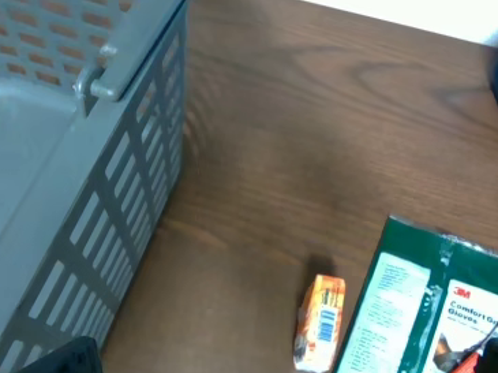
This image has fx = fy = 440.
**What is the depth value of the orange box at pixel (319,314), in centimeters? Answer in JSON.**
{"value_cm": 36.3}

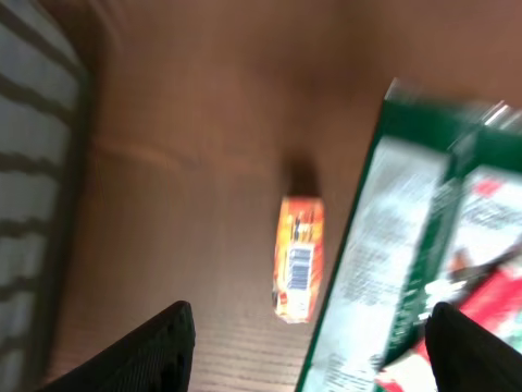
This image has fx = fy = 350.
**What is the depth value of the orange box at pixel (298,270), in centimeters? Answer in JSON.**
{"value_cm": 21.1}

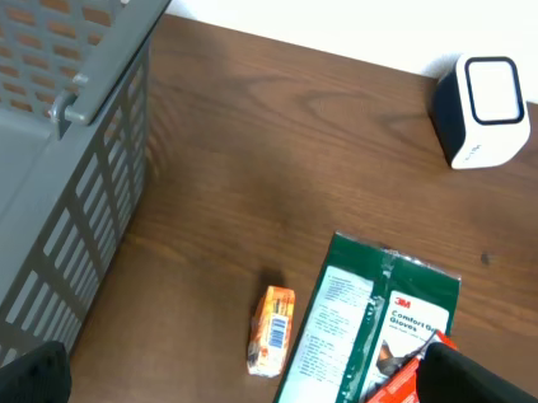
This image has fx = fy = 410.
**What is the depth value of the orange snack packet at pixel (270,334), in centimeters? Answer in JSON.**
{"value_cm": 36.2}

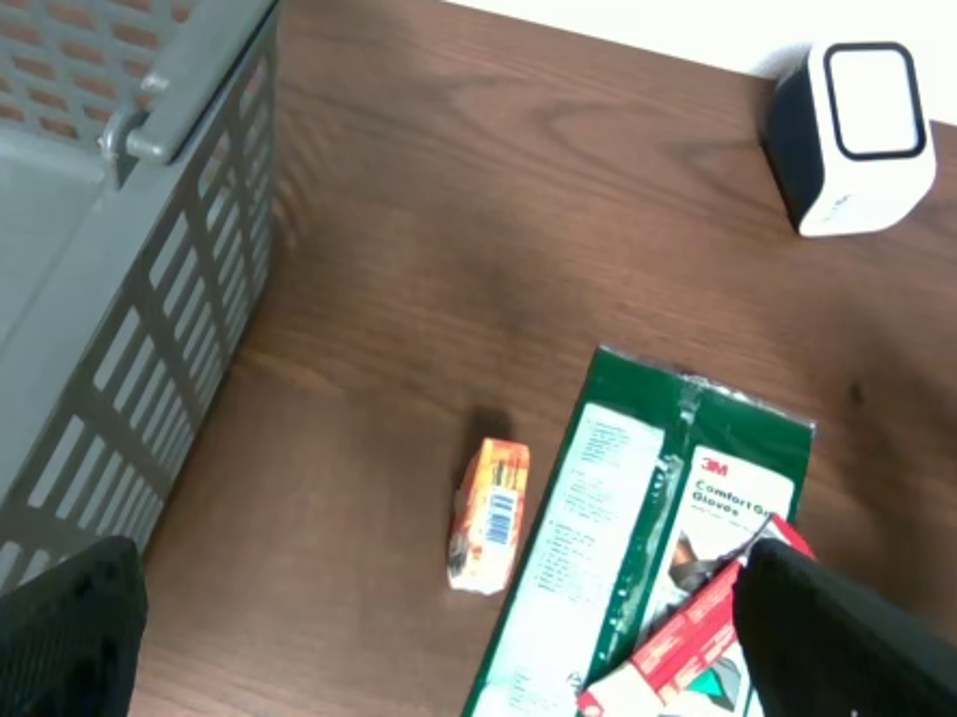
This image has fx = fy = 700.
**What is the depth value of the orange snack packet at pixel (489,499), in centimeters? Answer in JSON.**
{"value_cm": 36.3}

